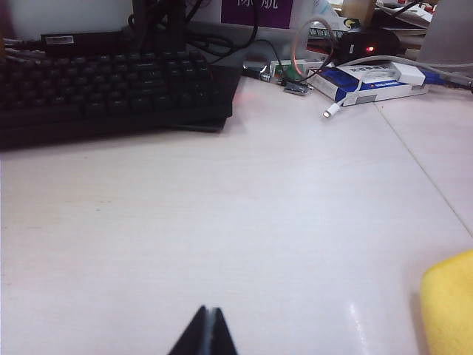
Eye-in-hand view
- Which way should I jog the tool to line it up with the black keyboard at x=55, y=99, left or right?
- Left.
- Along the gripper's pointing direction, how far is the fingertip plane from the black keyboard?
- 290 millimeters.
